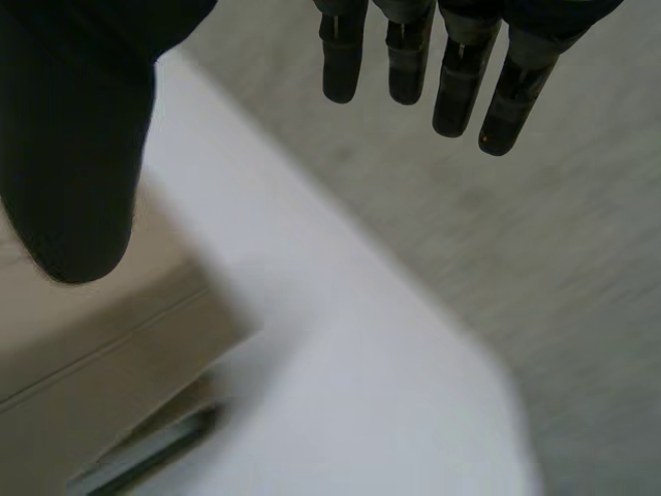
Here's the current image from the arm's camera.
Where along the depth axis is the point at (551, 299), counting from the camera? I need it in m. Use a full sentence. In camera coordinates, the point at (551, 299) has a depth of 0.608m.
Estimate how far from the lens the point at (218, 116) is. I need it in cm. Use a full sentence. The camera sees the point at (218, 116) at a depth of 59.2cm.
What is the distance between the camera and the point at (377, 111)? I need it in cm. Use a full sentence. The camera is separated from the point at (377, 111) by 61.2cm.
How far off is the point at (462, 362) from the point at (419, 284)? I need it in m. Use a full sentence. Taking depth into account, the point at (419, 284) and the point at (462, 362) are 0.133m apart.
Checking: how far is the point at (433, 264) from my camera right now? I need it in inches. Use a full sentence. In this image, the depth of the point at (433, 264) is roughly 25.6in.
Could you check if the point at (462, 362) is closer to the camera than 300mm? No.
